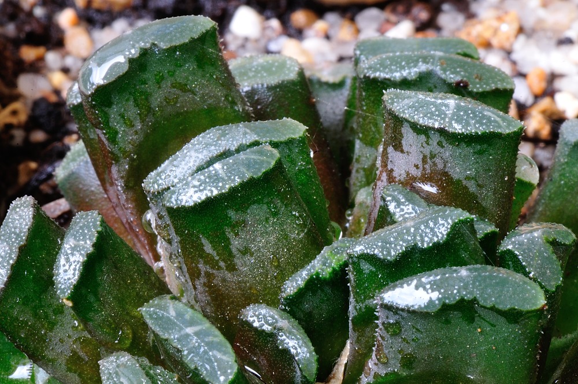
To grasp the thick fleshy leaf at x=153, y=106, the gripper must open about 0.5 in.
The orange-brown pebble at x=492, y=31 lies at roughly 4.6 in from the camera.
